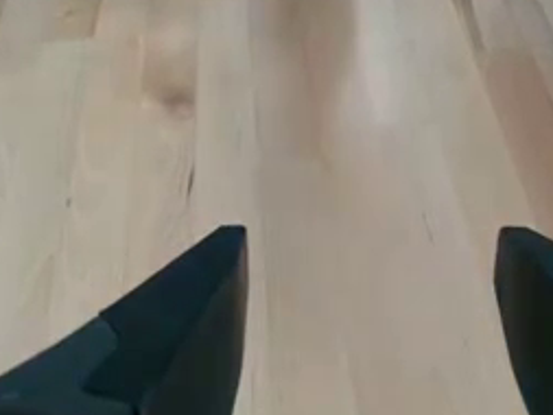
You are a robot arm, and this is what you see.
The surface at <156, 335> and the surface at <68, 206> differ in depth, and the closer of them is the surface at <156, 335>.
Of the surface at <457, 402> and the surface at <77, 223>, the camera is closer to the surface at <457, 402>.
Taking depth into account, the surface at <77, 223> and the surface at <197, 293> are 44.5 cm apart.
